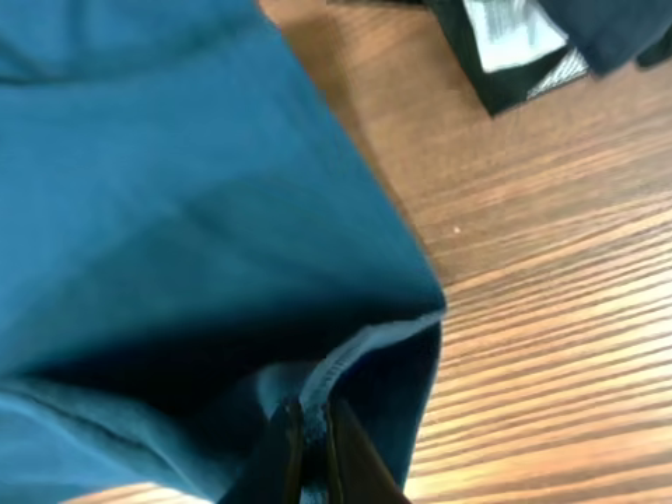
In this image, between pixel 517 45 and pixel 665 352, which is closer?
pixel 517 45

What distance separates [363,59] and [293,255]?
10.6cm

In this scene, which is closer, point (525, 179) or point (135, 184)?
point (525, 179)

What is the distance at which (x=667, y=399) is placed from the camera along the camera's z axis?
0.229 m

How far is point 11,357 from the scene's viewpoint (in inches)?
12.48

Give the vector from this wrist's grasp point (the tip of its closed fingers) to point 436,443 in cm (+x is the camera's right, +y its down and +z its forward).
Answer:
(6.0, 7.5, 16.7)

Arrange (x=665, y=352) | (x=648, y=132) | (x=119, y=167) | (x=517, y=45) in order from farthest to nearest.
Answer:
(x=119, y=167) > (x=665, y=352) > (x=648, y=132) > (x=517, y=45)

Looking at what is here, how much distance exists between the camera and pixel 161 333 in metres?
0.283

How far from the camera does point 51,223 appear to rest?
0.914 feet

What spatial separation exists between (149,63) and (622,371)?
28.8 cm

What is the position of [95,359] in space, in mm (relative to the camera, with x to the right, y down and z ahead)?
(-162, 72, 301)

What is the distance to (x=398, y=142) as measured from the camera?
0.223 m

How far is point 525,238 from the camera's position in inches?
8.76

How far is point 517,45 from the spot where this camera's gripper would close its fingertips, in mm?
142

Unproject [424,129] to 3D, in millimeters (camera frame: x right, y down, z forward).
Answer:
(42, -59, 219)

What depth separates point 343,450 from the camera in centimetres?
6.8

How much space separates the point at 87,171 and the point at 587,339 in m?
0.288

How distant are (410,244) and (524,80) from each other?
93 mm

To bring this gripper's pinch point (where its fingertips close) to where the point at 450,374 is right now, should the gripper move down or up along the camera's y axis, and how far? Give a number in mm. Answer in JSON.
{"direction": "down", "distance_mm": 32}

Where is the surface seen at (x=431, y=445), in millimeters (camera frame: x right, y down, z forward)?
(55, 111, 262)

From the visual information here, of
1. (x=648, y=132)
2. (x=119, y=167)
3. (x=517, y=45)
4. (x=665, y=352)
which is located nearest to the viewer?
(x=517, y=45)

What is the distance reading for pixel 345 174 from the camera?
23.2cm

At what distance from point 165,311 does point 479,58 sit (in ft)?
0.724

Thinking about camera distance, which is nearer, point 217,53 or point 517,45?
point 517,45

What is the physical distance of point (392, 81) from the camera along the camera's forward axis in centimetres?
21.6

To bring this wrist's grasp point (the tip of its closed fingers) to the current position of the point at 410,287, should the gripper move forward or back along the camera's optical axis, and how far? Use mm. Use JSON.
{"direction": "forward", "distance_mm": 145}
